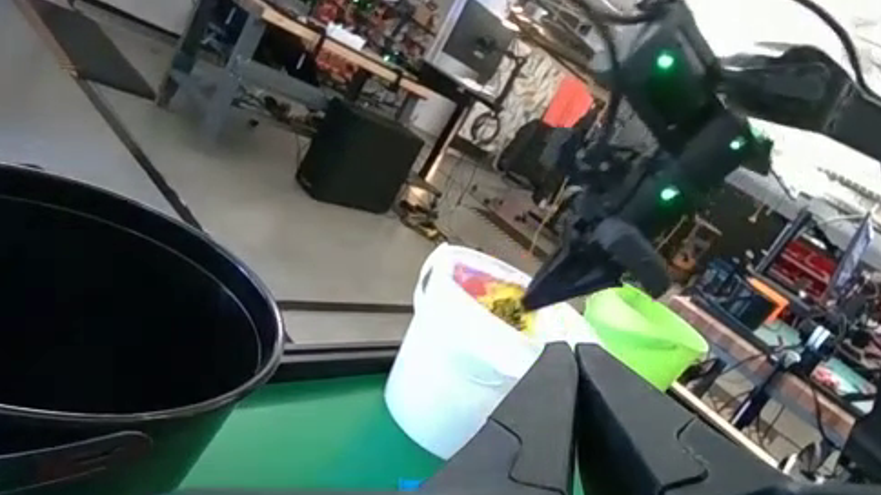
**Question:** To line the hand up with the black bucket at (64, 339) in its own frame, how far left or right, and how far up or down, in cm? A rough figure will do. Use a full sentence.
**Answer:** To line the gripper up with the black bucket at (64, 339) in its own frame, it should move 22 centimeters to the left and 6 centimeters down.

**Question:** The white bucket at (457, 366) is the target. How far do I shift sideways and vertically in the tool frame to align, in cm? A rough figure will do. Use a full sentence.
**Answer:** In the tool frame, pointing the fingers straight at the white bucket at (457, 366) calls for a shift of 6 centimeters to the left and 14 centimeters down.

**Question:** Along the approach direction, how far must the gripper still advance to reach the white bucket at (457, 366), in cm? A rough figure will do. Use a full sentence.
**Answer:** Along where the gripper points, the separation between its tips and the white bucket at (457, 366) is 25 centimeters.

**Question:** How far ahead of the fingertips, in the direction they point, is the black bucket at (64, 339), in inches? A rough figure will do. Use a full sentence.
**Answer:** To be level with the black bucket at (64, 339), the gripper must still advance 5 inches.

